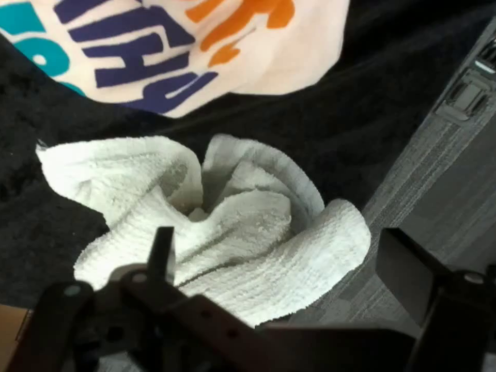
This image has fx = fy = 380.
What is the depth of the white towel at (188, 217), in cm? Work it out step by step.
Real size ≈ 18.6 cm
Endpoints: (50, 186), (363, 258)
Apparent size = √((363 - 50)² + (258 - 186)²) = 321 px
Distance = focal length × real size / apparent size = 380 × 18.6 / 321 = 22.0 cm
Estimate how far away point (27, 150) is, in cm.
23.4
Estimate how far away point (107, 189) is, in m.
0.227
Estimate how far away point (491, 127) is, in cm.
105.3
